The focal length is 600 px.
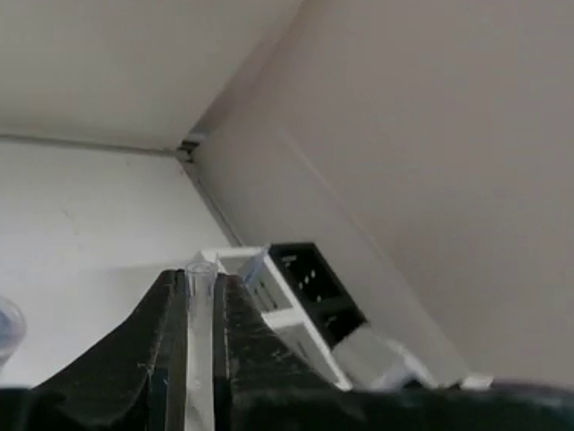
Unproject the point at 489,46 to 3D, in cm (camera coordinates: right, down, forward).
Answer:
(24.4, -20.5, 75.0)

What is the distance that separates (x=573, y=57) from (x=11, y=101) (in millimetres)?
659

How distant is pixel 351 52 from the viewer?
869 millimetres

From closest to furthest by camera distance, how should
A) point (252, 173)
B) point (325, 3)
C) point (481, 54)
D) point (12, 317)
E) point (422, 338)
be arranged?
point (12, 317) → point (481, 54) → point (422, 338) → point (325, 3) → point (252, 173)

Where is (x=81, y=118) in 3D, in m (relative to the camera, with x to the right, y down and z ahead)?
(-0.283, -0.134, 0.801)

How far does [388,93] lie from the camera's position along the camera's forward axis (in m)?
0.842

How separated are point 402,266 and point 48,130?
52.2 centimetres

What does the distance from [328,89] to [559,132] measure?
0.325 m

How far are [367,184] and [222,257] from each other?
0.321 meters

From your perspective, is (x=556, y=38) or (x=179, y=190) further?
(x=179, y=190)

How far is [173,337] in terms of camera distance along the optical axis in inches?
3.89

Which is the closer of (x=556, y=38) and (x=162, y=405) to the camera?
(x=162, y=405)

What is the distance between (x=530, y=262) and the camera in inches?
29.33

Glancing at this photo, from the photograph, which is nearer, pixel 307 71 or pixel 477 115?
pixel 477 115

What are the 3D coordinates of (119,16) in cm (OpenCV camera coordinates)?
(-20.1, -23.9, 70.1)

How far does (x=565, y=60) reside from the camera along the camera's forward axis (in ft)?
2.300

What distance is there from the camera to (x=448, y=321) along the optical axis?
2.666 feet

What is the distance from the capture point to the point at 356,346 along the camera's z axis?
0.283 metres

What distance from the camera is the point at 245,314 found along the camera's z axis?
0.363 ft

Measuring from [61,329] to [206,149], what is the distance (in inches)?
20.50

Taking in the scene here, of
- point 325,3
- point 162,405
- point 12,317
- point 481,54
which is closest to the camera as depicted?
point 162,405

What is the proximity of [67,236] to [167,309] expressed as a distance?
0.618m

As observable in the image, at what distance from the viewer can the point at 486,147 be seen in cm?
76.6
